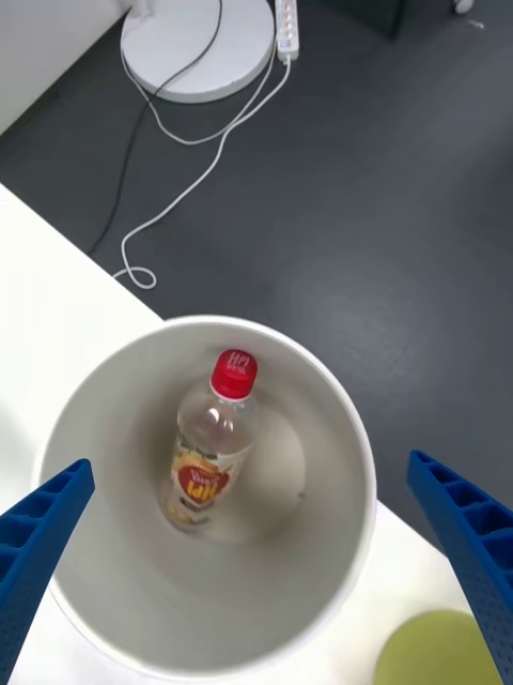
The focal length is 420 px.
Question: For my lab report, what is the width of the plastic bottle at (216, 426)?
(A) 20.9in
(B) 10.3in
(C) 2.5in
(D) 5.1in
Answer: (C) 2.5in

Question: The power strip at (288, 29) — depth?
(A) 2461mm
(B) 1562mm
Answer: (B) 1562mm

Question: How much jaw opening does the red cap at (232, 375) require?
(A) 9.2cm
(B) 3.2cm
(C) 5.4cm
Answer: (B) 3.2cm

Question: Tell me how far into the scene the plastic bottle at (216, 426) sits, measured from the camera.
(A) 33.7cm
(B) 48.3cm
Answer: (A) 33.7cm

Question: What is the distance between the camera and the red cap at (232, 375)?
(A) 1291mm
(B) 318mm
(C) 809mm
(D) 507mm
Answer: (B) 318mm

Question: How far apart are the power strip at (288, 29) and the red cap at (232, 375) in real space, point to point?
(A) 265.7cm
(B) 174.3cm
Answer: (B) 174.3cm

